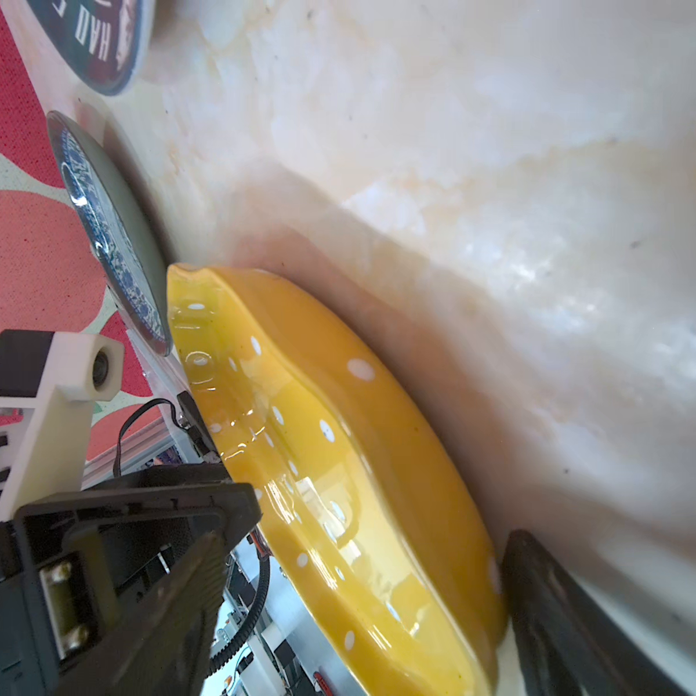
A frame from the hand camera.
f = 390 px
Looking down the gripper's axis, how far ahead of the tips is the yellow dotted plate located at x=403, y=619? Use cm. 2.7 cm.
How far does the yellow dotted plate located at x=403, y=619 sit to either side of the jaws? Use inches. Right: 0.7 in.
